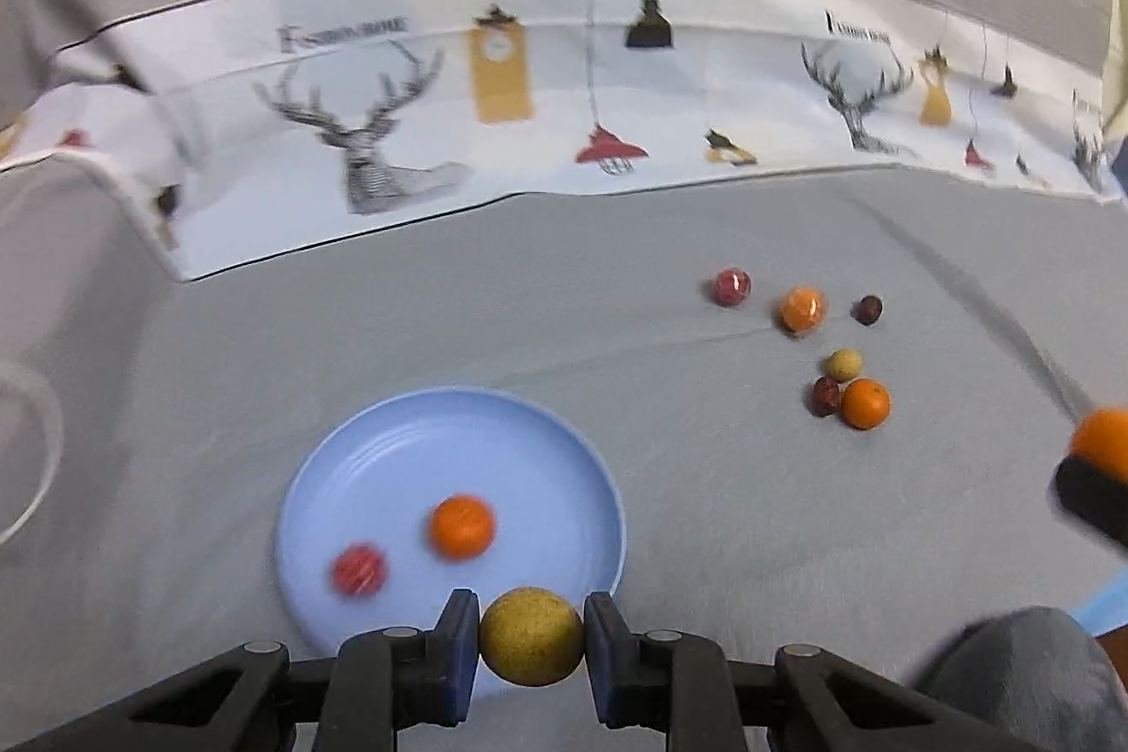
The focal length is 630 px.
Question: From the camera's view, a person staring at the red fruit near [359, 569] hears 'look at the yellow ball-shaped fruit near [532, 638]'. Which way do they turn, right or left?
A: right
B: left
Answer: A

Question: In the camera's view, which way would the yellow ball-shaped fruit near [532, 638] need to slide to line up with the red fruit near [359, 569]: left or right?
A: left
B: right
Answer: A

